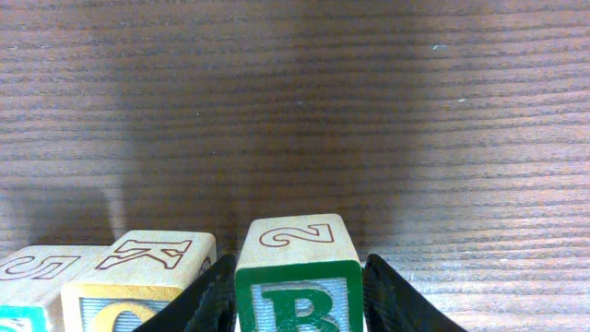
The gap from the gripper tips to the green-edged block @ (25, 314) is around 6.9 cm.
